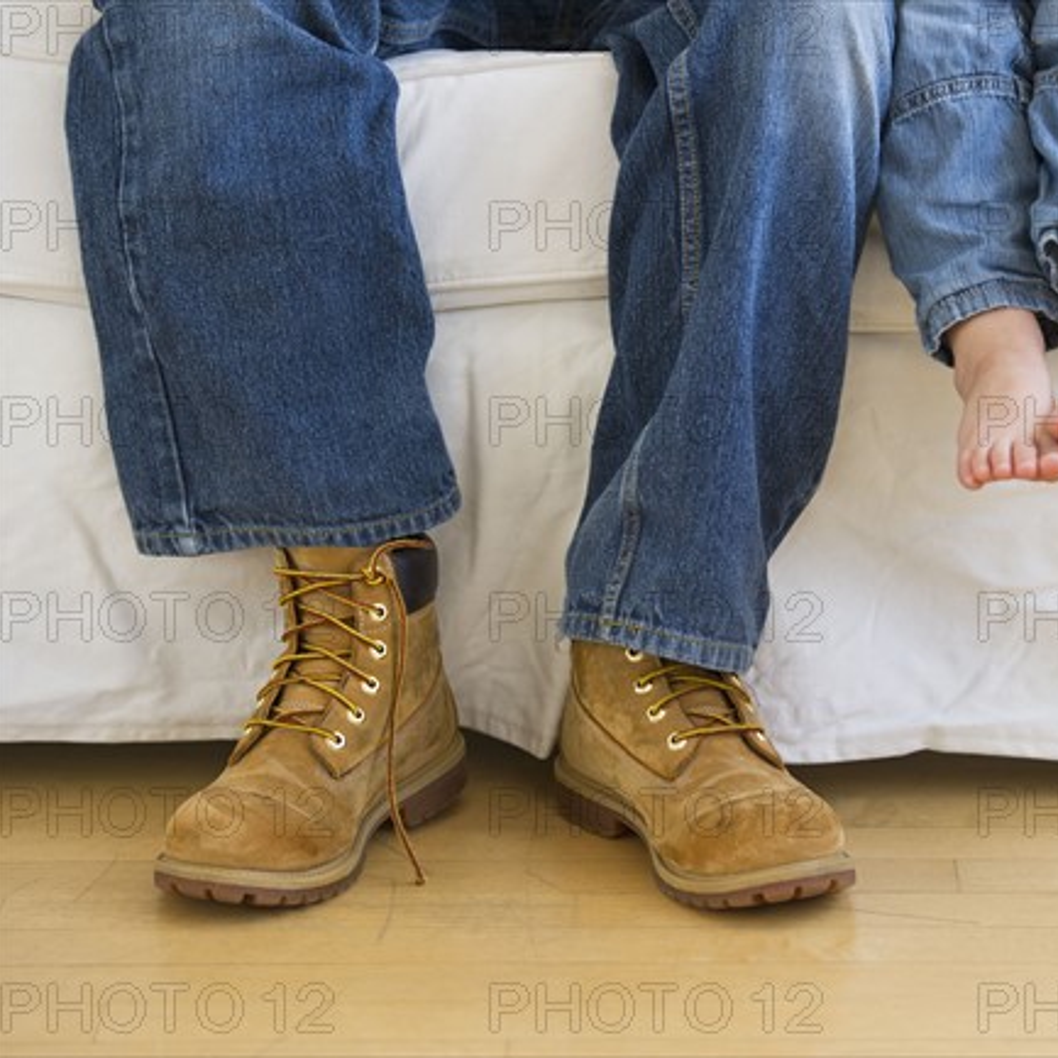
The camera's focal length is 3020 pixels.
Length of the straight line joining the denim cuff at column 296, row 533 and the tan work boot at column 331, row 734?

Roughly 0.4 feet

Tell me if the tan work boot at column 331, row 734 would slide into a 0.17 feet opening without touching the sides.

No

